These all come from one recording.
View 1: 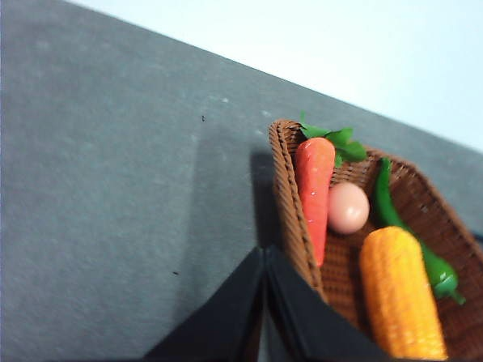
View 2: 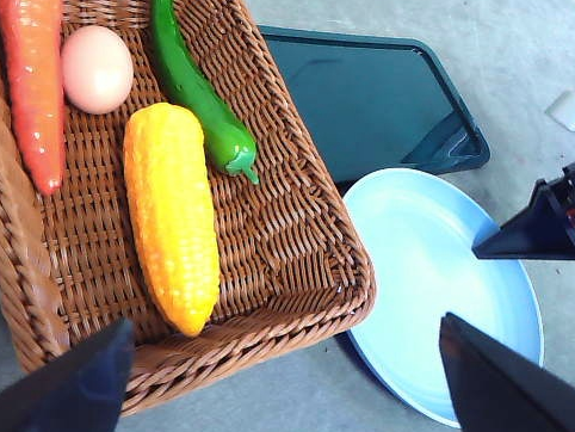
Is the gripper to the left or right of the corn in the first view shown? Left
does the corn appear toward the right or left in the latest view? Left
